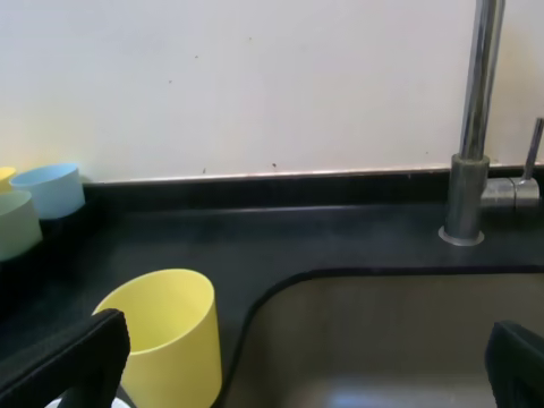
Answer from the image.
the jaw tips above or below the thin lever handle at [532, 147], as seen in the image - below
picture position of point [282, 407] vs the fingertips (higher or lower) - lower
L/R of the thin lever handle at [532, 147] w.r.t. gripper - right
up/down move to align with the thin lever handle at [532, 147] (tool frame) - down 0.046 metres
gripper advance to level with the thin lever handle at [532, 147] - 0.277 metres
